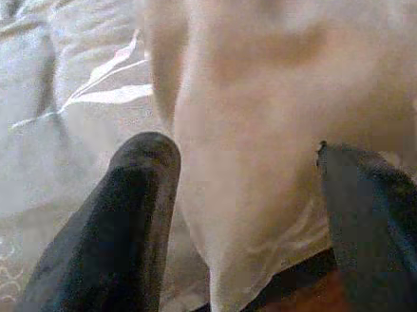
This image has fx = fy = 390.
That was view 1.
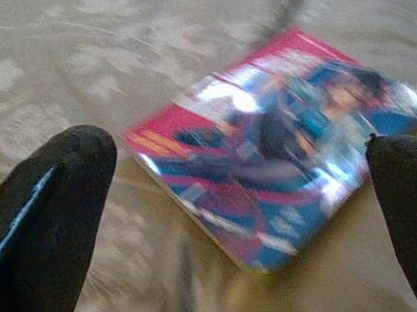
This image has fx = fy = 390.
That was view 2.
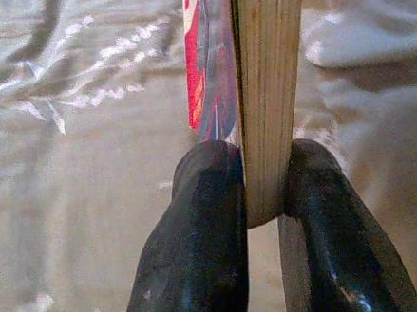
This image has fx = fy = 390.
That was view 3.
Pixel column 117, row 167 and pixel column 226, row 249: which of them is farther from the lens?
pixel column 117, row 167
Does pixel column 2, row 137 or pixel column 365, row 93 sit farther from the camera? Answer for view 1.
pixel column 2, row 137
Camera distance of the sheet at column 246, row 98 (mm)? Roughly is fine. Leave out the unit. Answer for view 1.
174
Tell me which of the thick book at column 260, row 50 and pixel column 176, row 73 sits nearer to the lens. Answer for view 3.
thick book at column 260, row 50
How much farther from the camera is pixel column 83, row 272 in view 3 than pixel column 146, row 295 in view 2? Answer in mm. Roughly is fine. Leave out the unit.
41
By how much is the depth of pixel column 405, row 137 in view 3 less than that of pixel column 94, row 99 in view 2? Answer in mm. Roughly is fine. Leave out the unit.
77
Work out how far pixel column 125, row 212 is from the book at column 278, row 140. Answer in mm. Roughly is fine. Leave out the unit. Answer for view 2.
101
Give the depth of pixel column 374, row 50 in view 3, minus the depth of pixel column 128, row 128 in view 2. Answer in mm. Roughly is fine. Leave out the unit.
-39
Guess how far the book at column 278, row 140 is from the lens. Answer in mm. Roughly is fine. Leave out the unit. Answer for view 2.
235
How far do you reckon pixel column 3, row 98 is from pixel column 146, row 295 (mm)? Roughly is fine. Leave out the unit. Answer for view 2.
179
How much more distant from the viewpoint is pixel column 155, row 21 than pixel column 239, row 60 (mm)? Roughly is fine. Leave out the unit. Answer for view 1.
32
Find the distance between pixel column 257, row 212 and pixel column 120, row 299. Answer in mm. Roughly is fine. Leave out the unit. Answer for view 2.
85
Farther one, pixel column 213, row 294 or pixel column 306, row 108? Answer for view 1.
pixel column 213, row 294
